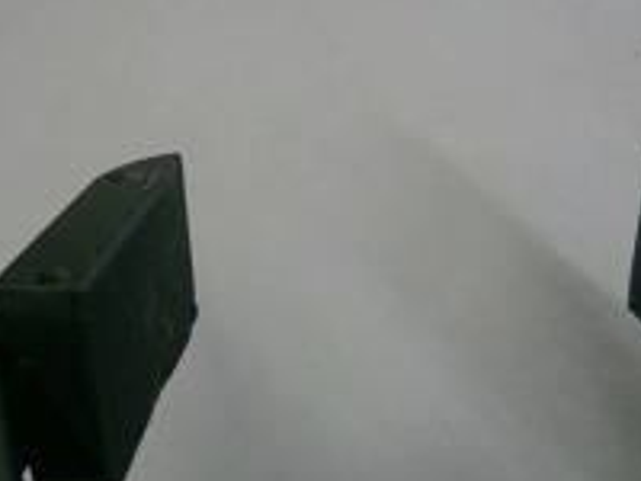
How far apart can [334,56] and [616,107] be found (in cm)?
6.9

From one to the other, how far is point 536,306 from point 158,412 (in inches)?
3.24

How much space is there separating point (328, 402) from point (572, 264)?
55mm

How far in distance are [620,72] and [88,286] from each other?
12.0 cm

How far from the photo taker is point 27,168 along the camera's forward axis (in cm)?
19.7

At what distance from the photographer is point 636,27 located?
0.477 feet

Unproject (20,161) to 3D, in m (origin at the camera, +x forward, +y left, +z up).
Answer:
(0.199, 0.083, 0.022)

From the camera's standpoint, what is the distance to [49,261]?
0.246ft

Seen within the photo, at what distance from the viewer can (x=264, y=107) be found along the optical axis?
0.17 m

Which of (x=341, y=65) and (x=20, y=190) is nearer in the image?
(x=341, y=65)

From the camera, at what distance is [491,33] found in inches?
6.22

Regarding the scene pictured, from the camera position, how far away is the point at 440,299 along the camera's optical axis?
139 mm

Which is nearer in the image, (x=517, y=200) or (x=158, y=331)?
(x=158, y=331)

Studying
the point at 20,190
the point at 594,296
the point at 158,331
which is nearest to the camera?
the point at 158,331

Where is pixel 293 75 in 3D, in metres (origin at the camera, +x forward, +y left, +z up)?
(0.175, 0.007, 0.042)

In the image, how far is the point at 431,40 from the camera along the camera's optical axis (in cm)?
16.4

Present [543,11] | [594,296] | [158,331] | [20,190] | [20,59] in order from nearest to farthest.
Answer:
[158,331] → [594,296] → [543,11] → [20,190] → [20,59]

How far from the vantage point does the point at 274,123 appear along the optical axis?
0.561 ft

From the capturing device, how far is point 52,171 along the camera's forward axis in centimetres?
19.2

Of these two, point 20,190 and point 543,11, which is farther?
point 20,190

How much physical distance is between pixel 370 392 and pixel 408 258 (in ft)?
0.09

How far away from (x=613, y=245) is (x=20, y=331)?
10.4 centimetres

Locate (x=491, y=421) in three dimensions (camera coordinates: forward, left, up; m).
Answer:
(0.127, -0.031, -0.033)
